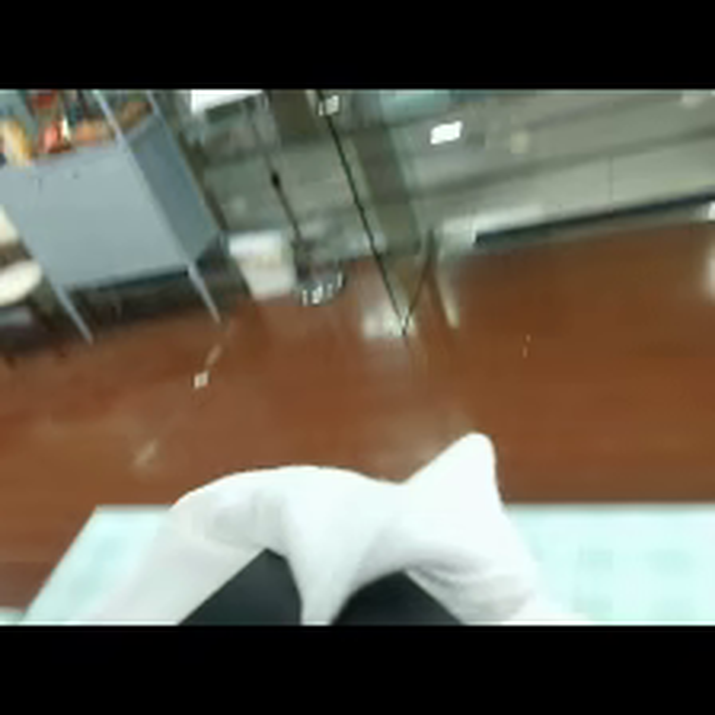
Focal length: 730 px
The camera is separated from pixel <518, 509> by 36.3in.
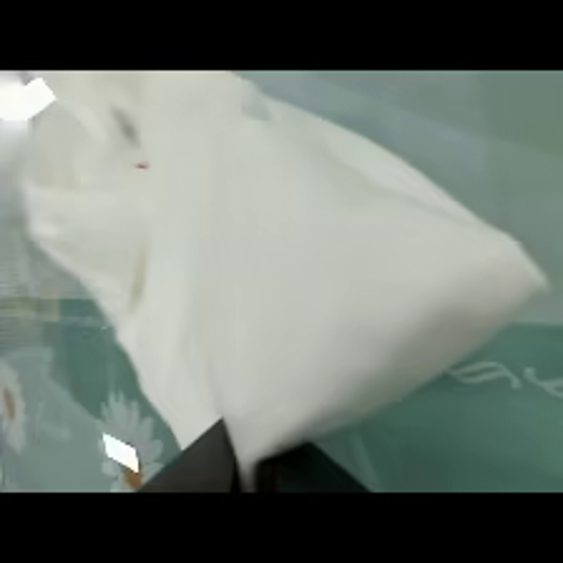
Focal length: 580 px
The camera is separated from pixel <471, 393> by 9.1in.
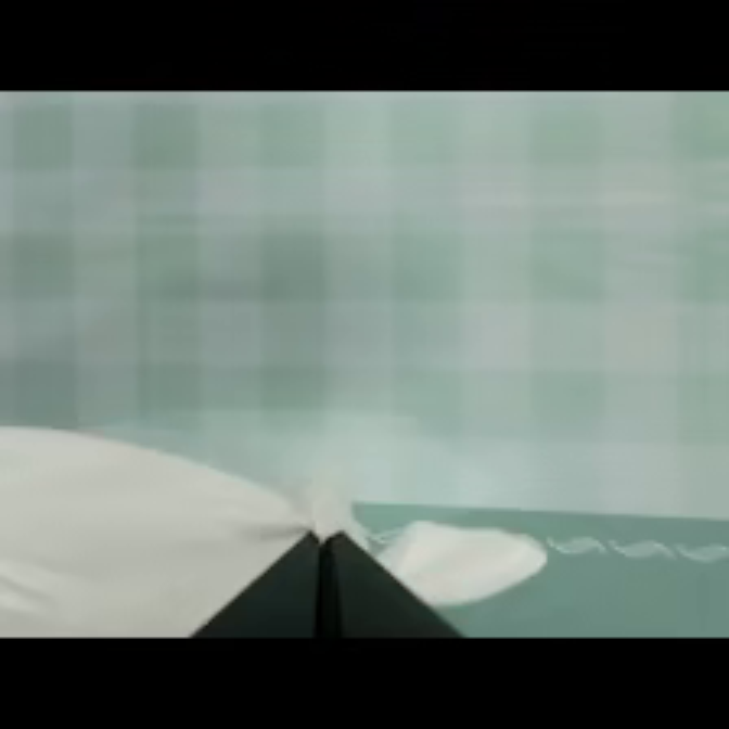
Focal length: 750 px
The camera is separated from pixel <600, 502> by 17.9in.
